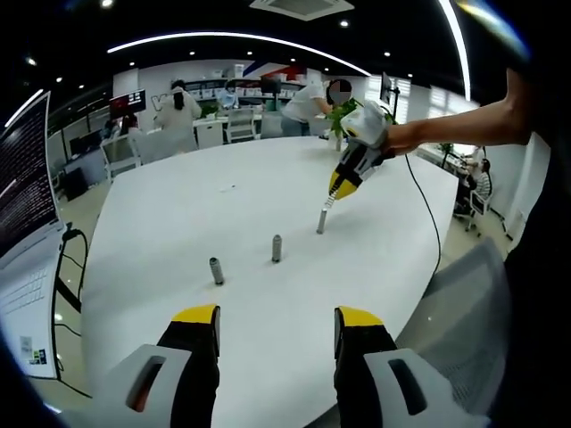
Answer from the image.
- Estimate the camera's range to the spot at <298, 87>. Measure in inches. Return JSON.
- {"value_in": 208}
- Estimate the camera's range to the spot at <388, 234>. Measure in inches. Return JSON.
- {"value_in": 17}
- Estimate the camera's range to the spot at <189, 92>. Measure in inches. Return JSON.
- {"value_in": 154}
- Estimate the camera's range to the spot at <335, 289>. Measure in inches. Return JSON.
- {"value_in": 12}
- Estimate the camera's range to the spot at <159, 172>. Measure in inches. Return JSON.
- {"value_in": 28}
- Estimate the camera's range to the spot at <156, 230>. Measure in inches. Return JSON.
- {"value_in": 16}
- So how far away from us is the spot at <316, 352> in this picture, in inches? Return JSON.
- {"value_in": 8}
- Not the pixel distance, the real one: how far is the spot at <189, 92> from the spot at <156, 230>, in inches? Return JSON.
- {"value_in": 219}
